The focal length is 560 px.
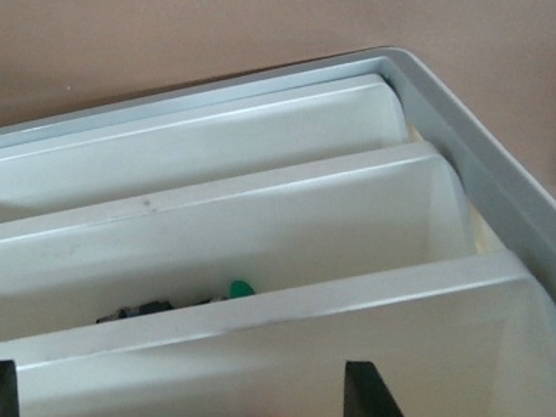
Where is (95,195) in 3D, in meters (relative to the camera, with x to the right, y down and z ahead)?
(-0.099, -0.007, 0.292)

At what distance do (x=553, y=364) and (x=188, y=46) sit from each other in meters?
0.207

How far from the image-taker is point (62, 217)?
0.739 feet

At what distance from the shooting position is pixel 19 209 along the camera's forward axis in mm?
288

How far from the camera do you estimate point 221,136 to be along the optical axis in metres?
0.281

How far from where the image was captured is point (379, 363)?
0.193 metres

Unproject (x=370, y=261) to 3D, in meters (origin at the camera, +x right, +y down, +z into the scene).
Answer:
(0.040, 0.023, 0.253)

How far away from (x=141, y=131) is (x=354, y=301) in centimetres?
14.8

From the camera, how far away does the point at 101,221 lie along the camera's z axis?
0.223 meters

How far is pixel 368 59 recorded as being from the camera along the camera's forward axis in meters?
0.282

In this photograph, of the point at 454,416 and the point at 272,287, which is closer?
the point at 454,416

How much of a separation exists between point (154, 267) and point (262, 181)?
65mm

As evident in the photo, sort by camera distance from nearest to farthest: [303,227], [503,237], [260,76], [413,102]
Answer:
[503,237]
[303,227]
[413,102]
[260,76]

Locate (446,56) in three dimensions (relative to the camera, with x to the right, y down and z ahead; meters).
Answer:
(0.088, -0.080, 0.299)

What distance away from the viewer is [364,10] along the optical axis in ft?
0.910

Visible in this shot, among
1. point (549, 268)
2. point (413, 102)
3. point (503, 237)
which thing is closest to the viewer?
point (549, 268)

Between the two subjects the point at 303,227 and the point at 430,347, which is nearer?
the point at 430,347

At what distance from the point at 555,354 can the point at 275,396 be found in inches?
3.50

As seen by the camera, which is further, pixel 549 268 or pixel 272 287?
pixel 272 287

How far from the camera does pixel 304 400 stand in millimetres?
203

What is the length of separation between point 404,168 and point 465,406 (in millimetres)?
90

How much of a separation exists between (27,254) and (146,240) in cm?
5.1

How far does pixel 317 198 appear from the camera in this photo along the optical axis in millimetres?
228
